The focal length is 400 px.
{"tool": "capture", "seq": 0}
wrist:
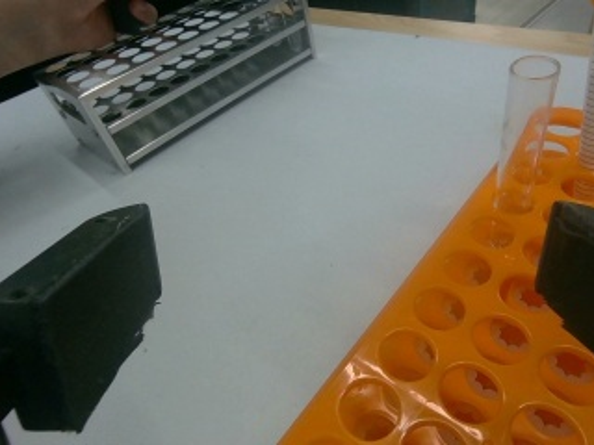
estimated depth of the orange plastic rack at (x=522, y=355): 12.8 centimeters.
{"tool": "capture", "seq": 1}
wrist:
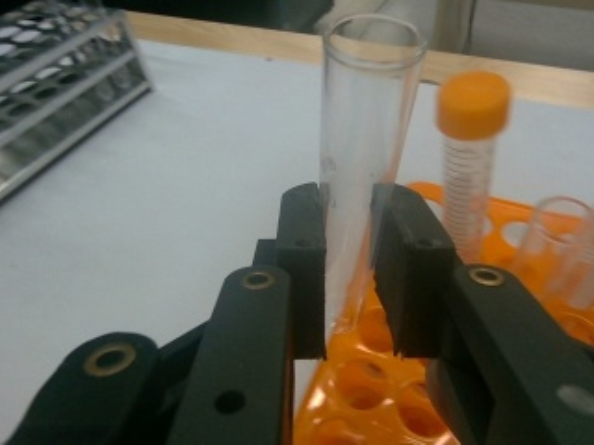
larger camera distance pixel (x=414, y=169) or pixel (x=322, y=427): Pixel (x=414, y=169).
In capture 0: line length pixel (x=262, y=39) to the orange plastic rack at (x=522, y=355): 36.6 centimeters.
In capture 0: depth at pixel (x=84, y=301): 6.7 centimeters.
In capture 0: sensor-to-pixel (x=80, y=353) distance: 6.6 centimeters.
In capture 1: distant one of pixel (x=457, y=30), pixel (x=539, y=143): Pixel (x=457, y=30).
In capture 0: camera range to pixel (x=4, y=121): 48.5 centimeters.
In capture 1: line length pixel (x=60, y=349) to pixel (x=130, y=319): 3.8 centimeters.
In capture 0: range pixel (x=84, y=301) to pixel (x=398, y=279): 17.5 centimeters.
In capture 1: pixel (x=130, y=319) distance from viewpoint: 22.8 centimeters.
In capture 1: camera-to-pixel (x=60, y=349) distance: 22.1 centimeters.
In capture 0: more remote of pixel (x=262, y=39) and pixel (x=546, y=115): Pixel (x=262, y=39).
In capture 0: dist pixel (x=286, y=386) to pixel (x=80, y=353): 13.7 centimeters.
